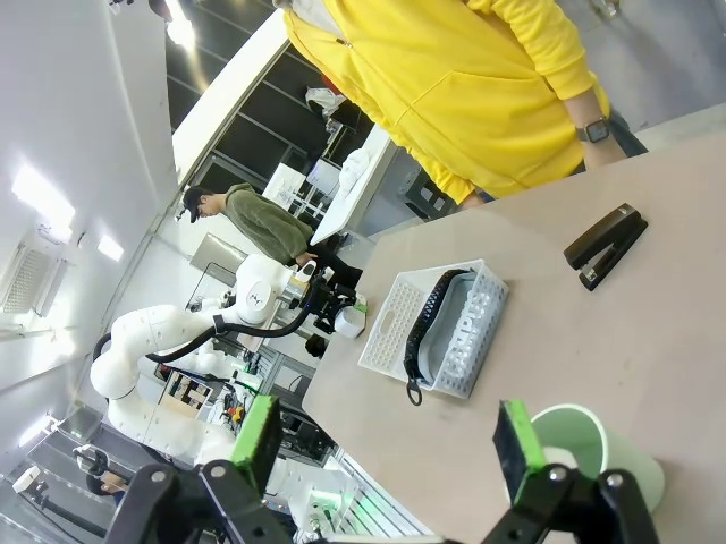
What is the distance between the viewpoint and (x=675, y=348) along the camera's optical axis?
33.0 centimetres

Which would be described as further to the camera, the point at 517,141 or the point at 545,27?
the point at 517,141

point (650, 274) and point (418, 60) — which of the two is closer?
point (650, 274)

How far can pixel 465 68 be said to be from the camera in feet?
2.025

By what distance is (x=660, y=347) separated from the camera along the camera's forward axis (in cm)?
35.0

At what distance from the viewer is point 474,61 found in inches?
23.74

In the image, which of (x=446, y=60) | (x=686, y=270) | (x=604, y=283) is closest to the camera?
(x=686, y=270)

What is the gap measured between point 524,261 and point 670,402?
0.398 metres

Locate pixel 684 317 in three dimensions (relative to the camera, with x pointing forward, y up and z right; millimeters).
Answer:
(331, -34, 340)

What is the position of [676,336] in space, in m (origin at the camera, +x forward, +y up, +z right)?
(0.335, -0.053, 0.332)

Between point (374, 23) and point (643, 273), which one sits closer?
point (643, 273)

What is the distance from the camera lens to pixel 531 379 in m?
0.538

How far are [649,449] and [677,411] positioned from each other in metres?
0.047

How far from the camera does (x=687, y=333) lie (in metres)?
0.320

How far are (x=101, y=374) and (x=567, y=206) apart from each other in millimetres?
989

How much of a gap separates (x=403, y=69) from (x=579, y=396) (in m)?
0.597

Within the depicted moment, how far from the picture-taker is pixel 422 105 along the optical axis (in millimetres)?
708

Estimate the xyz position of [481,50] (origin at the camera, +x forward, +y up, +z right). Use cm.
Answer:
(58.6, 38.8, 20.7)

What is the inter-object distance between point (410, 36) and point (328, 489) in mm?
1047

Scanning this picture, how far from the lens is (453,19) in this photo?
1.848 feet

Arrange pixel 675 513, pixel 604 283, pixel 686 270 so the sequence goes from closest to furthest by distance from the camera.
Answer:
pixel 675 513, pixel 686 270, pixel 604 283

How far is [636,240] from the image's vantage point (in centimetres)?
43.8

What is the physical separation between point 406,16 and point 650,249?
515 mm
